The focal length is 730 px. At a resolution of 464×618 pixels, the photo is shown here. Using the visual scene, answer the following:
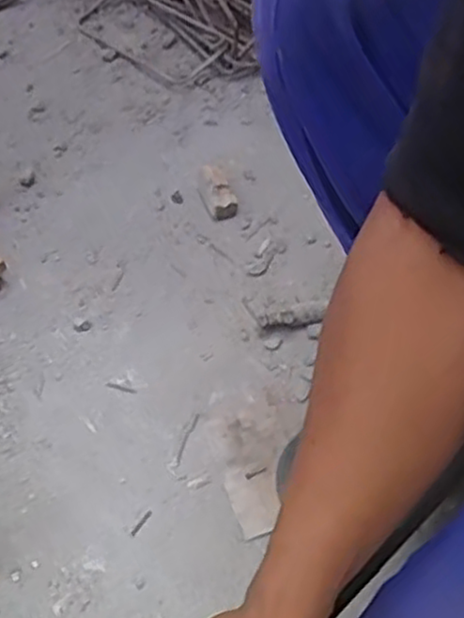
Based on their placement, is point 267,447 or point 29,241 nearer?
point 267,447

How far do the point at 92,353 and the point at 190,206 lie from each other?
27.5 centimetres

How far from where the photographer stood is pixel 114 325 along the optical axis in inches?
36.10

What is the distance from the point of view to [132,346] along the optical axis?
2.938 feet

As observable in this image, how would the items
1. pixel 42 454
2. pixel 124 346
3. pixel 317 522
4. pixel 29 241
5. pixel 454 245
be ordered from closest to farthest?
pixel 454 245 → pixel 317 522 → pixel 42 454 → pixel 124 346 → pixel 29 241

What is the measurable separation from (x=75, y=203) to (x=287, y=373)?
0.421 meters

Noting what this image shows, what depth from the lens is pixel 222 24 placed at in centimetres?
125.4

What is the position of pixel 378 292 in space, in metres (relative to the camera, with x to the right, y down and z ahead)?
(0.070, -0.008, 0.349)

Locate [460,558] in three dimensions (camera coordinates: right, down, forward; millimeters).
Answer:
(143, 155, 448)

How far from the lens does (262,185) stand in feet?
3.488

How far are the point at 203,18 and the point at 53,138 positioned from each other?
1.153ft

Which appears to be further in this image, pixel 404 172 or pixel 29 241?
pixel 29 241

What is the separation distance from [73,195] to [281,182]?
30.1 centimetres

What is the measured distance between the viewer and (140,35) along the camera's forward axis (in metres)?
1.325

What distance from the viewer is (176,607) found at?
0.693m

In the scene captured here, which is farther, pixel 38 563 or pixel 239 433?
pixel 239 433

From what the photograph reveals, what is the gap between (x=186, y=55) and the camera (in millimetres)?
1267

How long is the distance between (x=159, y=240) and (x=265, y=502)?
16.10 inches

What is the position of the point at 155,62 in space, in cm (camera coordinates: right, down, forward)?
(-12.9, -41.6, 127.2)

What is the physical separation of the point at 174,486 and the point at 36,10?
100.0cm

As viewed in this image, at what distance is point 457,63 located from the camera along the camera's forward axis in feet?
0.996

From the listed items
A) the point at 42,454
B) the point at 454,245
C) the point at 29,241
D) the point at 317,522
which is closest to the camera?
the point at 454,245

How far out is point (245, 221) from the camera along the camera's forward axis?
1.019m
